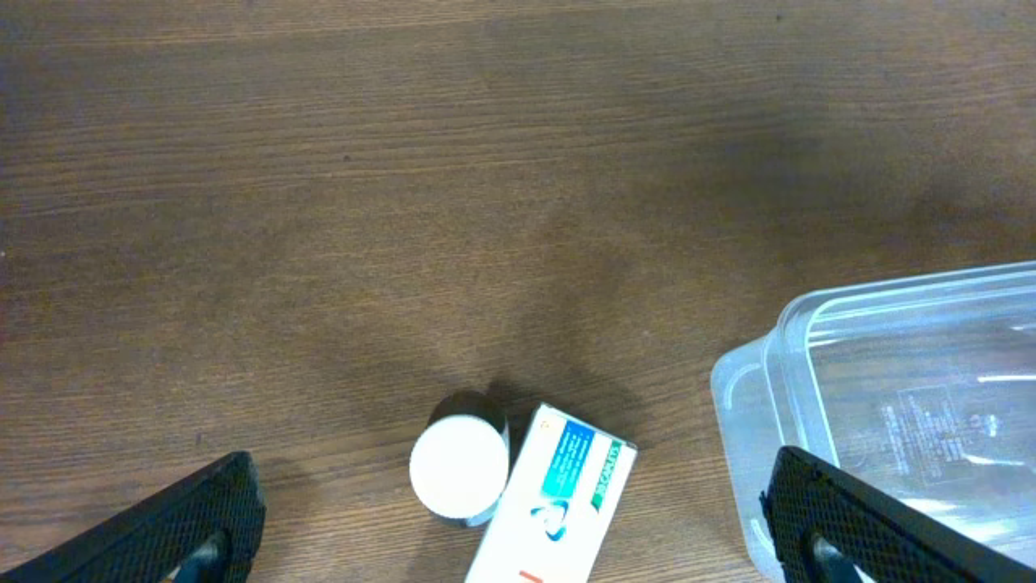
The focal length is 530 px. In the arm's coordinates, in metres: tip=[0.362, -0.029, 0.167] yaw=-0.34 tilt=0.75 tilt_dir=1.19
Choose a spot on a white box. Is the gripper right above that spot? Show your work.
White box: at (559, 501)
Spot straight below the gripper: (507, 467)
Gap right in the picture ~ 0.025 m
Gap up in the picture ~ -0.017 m
Picture right, in the arm's axes = (cos(yaw), sin(yaw)) = (cos(-0.34), sin(-0.34)) = (0.943, -0.333)
Picture up, in the arm's axes = (-sin(yaw), cos(yaw)) = (0.333, 0.943)
Move = gap right * picture right + gap up * picture up = 0.025 * (0.943, -0.333) + (-0.017) * (0.333, 0.943) = (0.018, -0.024) m
Goal = tip + move = (0.362, -0.029) + (0.018, -0.024) = (0.380, -0.053) m
Length of the move = sqrt(0.018**2 + (-0.024)**2) = 0.030 m
Lined up (within 0.02 m)? 0.030 >= 0.02, so no
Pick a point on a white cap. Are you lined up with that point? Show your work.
White cap: at (458, 455)
Spot straight below the gripper: (507, 467)
Gap right in the picture ~ -0.014 m
Gap up in the picture ~ 0.004 m
Picture right, in the arm's axes = (cos(yaw), sin(yaw)) = (cos(-0.34), sin(-0.34)) = (0.943, -0.333)
Picture up, in the arm's axes = (-sin(yaw), cos(yaw)) = (0.333, 0.943)
Move = gap right * picture right + gap up * picture up = -0.014 * (0.943, -0.333) + 0.004 * (0.333, 0.943) = (-0.012, 0.008) m
Goal = tip + move = (0.362, -0.029) + (-0.012, 0.008) = (0.350, -0.021) m
Length of the move = sqrt((-0.012)**2 + 0.008**2) = 0.014 m
Lined up (within 0.02 m)? 0.014 < 0.02, so yes
